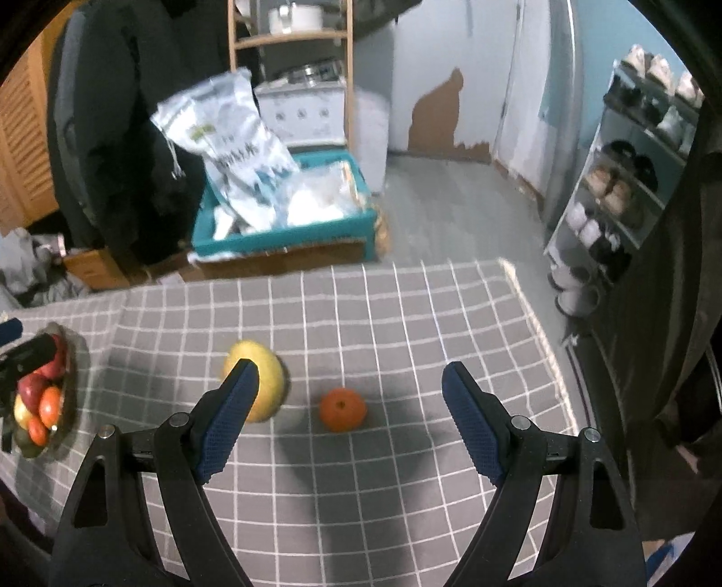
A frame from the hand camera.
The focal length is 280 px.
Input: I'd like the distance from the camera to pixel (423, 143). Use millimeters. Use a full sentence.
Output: Seen from the camera, pixel (423, 143) lies at a depth of 1432mm.
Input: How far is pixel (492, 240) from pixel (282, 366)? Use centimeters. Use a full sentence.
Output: Taking depth into account, pixel (492, 240) and pixel (282, 366) are 100.8cm apart.
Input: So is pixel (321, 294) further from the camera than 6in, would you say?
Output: Yes
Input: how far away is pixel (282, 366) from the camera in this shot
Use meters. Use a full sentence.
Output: Pixel (282, 366) lies at roughly 0.305m from the camera.
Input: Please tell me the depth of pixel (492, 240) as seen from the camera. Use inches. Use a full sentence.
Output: The camera sees pixel (492, 240) at a depth of 39.8in.
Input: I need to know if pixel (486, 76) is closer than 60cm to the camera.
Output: No
